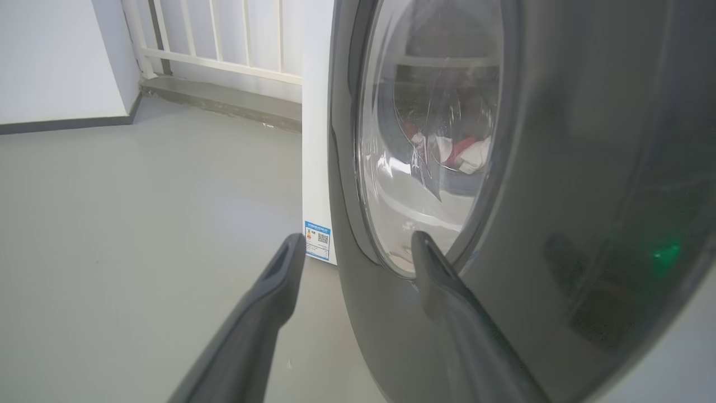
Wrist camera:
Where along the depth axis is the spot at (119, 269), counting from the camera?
0.64 m.
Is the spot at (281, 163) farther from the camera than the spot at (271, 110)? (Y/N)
N.
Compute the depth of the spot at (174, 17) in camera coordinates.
1.24 m.
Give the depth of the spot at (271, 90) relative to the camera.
1.42 m.
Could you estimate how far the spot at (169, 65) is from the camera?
1.45 m.
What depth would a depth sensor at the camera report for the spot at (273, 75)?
1.31 m.
